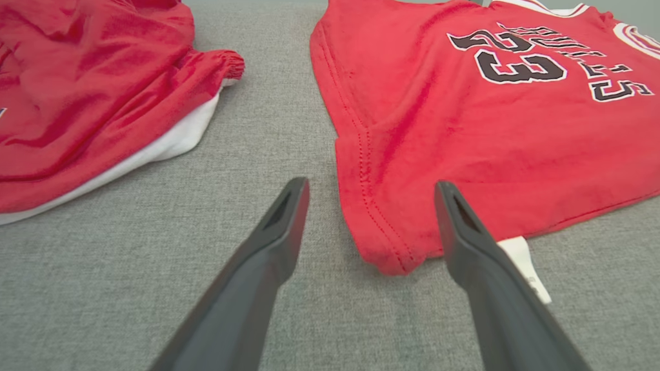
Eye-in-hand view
> Depth of the spot at (313, 46) from the viewer?
around 10.0 inches
> I want to know how far the spot at (313, 46) is from the spot at (460, 326).
around 8.8 inches
> Is distance camera to the spot at (571, 253) smaller than 11 inches? Answer yes or no.
yes
> What distance is there between the spot at (506, 157) and the spot at (602, 36)?
around 11.3 inches
> Estimate the camera's range to the spot at (602, 36).
around 12.1 inches
> depth of the spot at (506, 157)
around 6.7 inches
> Measure how far the spot at (640, 102) and the spot at (571, 253) are from each other.
around 6.6 inches
